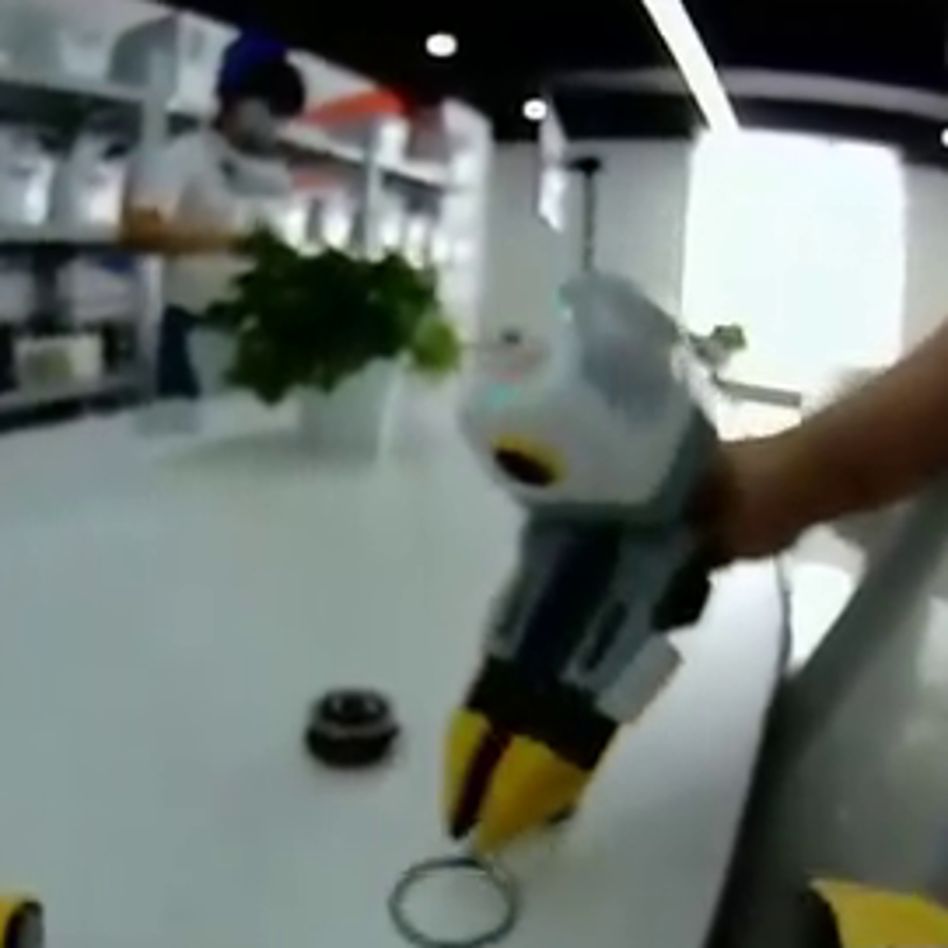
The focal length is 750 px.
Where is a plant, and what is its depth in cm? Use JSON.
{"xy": [323, 313], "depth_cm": 91.2}
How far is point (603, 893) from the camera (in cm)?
25.1
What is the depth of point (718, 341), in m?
3.802
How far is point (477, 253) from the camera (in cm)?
489.2
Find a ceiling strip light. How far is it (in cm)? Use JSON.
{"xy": [680, 47], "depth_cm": 306.2}
